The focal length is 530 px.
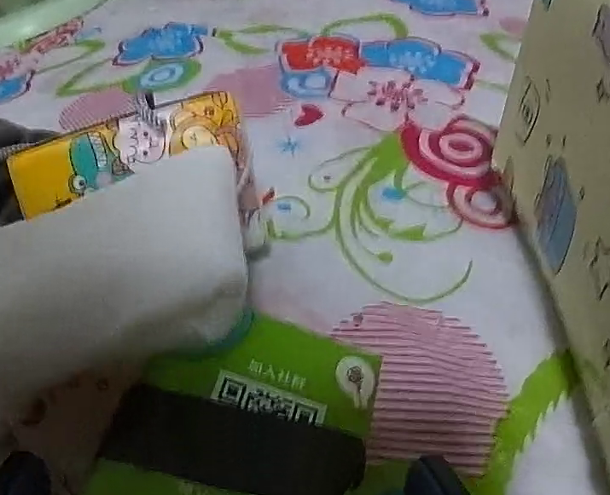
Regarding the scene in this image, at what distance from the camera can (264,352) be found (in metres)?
0.111

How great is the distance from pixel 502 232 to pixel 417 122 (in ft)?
0.262

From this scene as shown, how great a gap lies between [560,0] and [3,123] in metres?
0.184

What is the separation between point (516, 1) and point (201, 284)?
1.420 feet

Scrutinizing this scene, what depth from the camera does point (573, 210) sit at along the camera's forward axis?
13.1cm

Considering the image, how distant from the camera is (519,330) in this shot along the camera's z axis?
151 millimetres

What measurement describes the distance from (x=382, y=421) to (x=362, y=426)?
26 millimetres

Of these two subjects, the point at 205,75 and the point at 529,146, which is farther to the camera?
the point at 205,75

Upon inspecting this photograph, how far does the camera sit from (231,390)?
0.103 m

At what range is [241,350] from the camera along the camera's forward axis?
0.110m

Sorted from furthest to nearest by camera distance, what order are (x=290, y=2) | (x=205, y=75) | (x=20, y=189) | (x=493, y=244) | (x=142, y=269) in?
(x=290, y=2)
(x=205, y=75)
(x=493, y=244)
(x=20, y=189)
(x=142, y=269)

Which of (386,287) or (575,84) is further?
(386,287)

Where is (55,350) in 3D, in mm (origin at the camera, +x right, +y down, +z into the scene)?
(-48, 19, 92)

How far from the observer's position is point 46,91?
31.2 cm

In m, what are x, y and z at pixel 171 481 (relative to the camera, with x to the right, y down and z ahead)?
(-0.024, 0.043, 0.087)

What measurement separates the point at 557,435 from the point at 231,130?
0.128 metres

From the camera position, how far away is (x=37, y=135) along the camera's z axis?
0.175 metres

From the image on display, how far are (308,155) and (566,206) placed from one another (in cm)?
11.6

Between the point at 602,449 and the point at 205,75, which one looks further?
the point at 205,75

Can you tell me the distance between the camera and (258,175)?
0.701ft

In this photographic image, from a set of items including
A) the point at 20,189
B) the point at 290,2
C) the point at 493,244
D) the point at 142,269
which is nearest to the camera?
the point at 142,269

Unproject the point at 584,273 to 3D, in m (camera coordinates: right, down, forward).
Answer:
(0.074, 0.004, 0.125)

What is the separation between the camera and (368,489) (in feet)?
0.388
